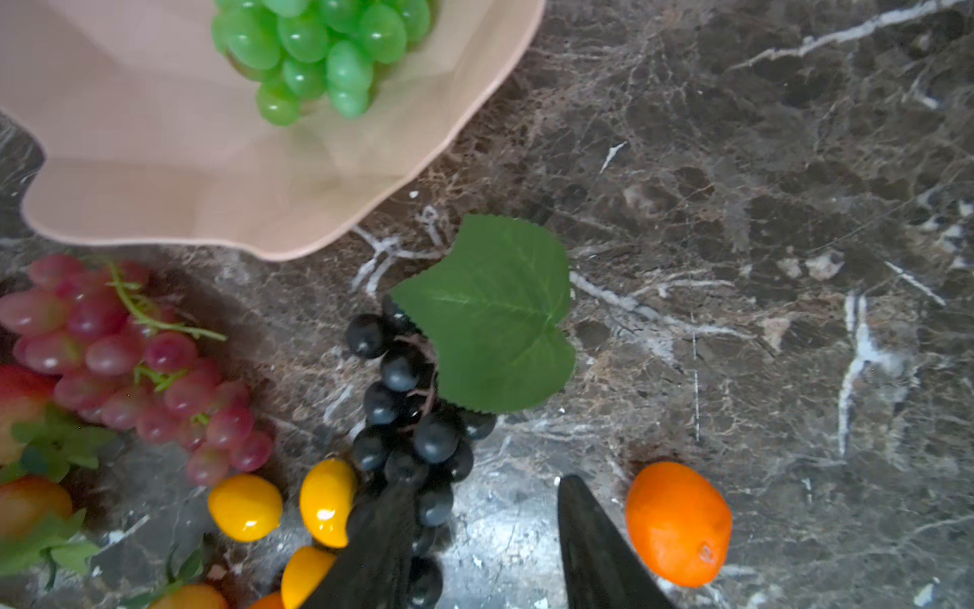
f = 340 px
Bucketing x into two bins where bin 0 is the left half, which does the tangerine at (677, 522) fall in, column 1 or column 0?

column 1

Where would you grab the fruit bowl at (158, 158), its right or left side, to pull it in toward the middle of the image?

right

Gust hitting the fruit bowl at (158, 158) on its outward-facing side: would it move left or right in the photo?

right

Swinging the camera to the left, is the tangerine at (677, 522) lost from view later or earlier than the middle of the current shot?

earlier

